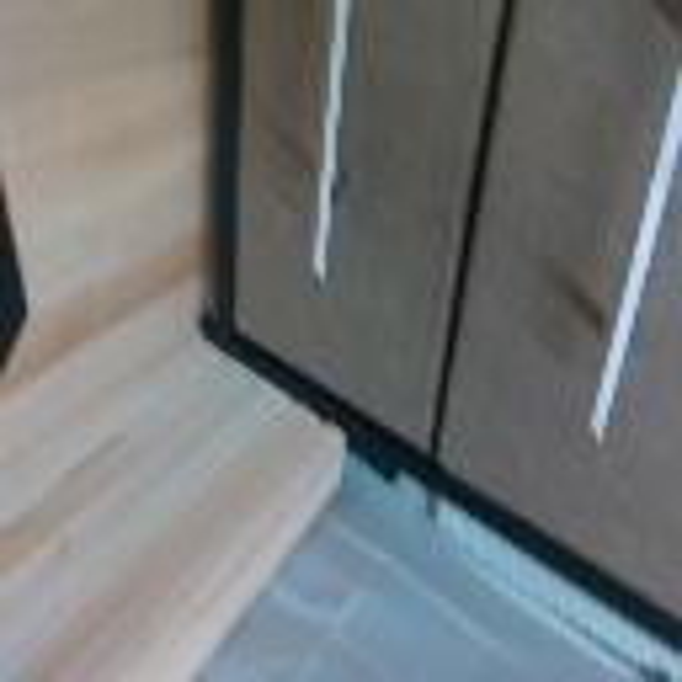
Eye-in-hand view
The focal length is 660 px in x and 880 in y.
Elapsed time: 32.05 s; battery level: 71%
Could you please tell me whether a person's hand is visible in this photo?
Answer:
No, none is visible.
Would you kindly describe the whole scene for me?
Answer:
This is a blurry, tilted close-up of two brownish panels with dark edges, each with a long, pale vertical strip. On the left are light wooden surfaces with visible grain, and a small dark shape sits at the left edge. At the bottom is a bluish-grey surface with pale lines.
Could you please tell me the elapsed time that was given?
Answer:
The elapsed time given is 32.05 s.
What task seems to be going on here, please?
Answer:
Unclear; possibly approaching cabinet-like panels.
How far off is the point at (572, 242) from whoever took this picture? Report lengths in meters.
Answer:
0.408
